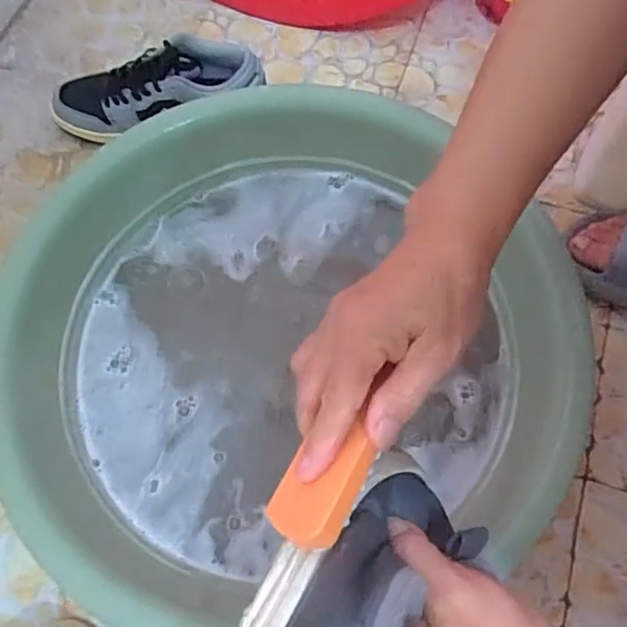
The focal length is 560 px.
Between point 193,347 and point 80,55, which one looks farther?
point 80,55

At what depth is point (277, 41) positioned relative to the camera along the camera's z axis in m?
0.741

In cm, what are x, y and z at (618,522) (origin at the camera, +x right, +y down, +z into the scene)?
(28.0, 19.2, 51.7)

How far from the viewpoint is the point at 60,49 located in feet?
2.413

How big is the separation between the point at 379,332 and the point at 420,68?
0.568 meters

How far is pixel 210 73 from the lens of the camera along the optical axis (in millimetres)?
688

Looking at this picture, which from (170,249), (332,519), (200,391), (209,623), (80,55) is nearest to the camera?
(332,519)

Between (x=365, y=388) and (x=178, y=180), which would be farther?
(x=178, y=180)

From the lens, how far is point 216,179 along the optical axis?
555 mm

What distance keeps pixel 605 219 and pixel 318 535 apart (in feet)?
1.667

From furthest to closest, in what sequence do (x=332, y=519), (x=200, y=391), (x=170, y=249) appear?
(x=170, y=249), (x=200, y=391), (x=332, y=519)

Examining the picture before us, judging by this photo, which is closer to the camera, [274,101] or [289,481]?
[289,481]

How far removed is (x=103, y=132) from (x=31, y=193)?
0.112 metres

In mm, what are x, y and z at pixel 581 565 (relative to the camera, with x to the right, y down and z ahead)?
(240, 226, 505)

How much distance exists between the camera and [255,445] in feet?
1.513

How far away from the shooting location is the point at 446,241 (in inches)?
11.69

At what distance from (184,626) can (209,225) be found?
344 mm

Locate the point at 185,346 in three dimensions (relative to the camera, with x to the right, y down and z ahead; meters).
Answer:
(-0.113, 0.029, 0.498)

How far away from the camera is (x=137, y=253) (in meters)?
0.538

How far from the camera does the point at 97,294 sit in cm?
52.5

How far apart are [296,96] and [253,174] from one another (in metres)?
0.088

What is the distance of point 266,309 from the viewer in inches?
19.64

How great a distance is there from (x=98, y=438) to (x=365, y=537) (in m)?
0.278
